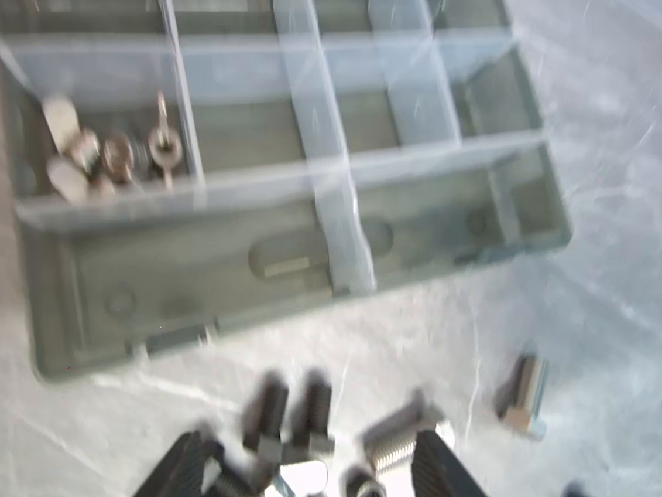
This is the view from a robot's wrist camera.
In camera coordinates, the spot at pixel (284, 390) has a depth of 221 mm.
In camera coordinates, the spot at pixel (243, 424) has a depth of 222 mm.
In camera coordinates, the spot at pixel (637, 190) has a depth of 362 mm.
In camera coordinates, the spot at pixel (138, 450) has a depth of 202 mm.
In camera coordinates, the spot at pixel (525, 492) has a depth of 280 mm.
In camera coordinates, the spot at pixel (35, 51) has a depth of 159 mm.
